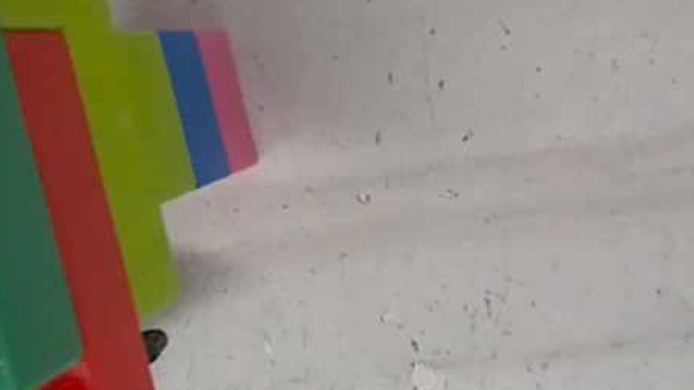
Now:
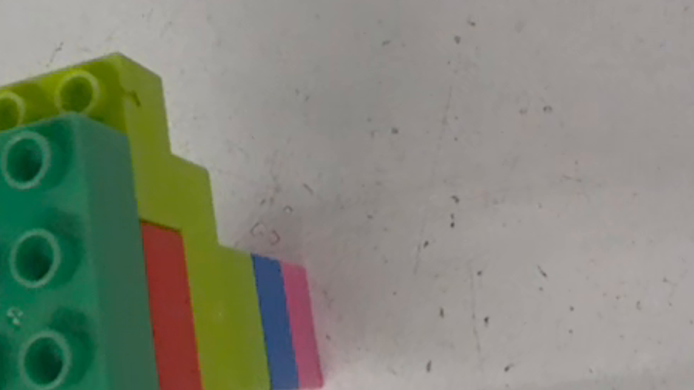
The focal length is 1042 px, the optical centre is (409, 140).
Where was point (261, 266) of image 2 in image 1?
[173, 43]
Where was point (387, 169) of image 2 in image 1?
out of view
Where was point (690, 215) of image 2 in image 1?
out of view
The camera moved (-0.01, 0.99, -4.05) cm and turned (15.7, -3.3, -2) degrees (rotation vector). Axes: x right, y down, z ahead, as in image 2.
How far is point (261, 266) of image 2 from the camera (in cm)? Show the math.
In image 1: (173, 43)
Lens distortion: small, but non-square pixels can throw off triangulation
Depth by eye ≈ 25.7 cm
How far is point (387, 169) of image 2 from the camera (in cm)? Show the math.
In image 1: out of view, so can't triangulate
Depth by eye ≈ 29.1 cm
